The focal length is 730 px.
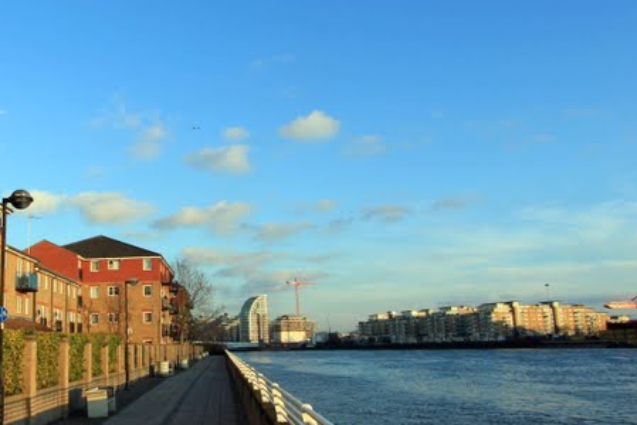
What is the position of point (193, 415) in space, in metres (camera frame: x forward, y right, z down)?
(23.27, -4.14, 6.63)

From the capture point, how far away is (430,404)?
41.0 metres

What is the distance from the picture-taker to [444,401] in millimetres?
42872

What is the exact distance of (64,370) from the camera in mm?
25768

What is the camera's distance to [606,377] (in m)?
64.6

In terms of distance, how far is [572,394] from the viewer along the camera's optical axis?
154 feet

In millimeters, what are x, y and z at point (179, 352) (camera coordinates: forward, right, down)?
(76924, -15219, 15074)

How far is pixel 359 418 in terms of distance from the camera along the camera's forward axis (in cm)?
3365

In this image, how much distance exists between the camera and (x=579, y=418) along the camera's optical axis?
3355 centimetres

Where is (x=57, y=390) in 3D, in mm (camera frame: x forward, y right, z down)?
(23710, -8942, 6086)

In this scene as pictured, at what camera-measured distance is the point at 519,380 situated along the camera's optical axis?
201 ft

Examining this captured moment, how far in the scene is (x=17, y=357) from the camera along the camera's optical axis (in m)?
20.5

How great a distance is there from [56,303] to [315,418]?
173 feet
